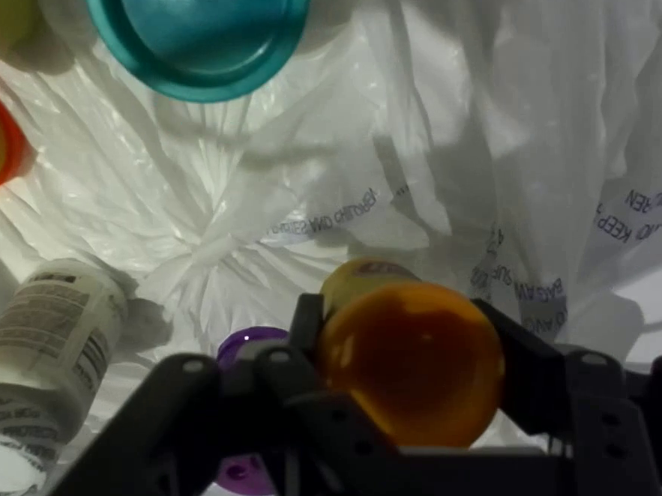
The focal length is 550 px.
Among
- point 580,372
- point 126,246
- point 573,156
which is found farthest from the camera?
point 126,246

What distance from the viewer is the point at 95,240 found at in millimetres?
219

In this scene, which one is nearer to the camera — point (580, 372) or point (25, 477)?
point (580, 372)

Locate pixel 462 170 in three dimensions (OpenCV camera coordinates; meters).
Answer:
(0.045, -0.027, 0.194)

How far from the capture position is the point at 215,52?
0.131 meters

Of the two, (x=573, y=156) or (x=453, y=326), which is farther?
(x=573, y=156)

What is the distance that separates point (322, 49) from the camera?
0.177m

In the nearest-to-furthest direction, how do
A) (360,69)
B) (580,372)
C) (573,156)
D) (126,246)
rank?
(580,372)
(573,156)
(360,69)
(126,246)

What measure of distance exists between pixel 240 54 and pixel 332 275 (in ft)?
0.294

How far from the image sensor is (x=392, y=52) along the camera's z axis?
0.582 ft

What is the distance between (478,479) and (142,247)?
0.551 ft

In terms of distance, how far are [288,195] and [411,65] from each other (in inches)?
2.39

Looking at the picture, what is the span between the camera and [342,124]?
190 mm

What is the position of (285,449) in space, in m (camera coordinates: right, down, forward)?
(-0.010, 0.042, 0.115)

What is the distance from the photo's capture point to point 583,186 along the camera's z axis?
16.4 cm

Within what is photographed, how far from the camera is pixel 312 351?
0.132 m

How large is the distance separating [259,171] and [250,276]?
48 mm

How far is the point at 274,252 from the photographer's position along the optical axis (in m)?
0.217

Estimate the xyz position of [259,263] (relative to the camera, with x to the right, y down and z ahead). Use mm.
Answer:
(-29, 6, 219)

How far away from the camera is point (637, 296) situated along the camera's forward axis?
0.801 ft

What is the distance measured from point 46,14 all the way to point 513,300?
0.171 m

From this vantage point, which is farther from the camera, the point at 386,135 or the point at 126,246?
the point at 126,246
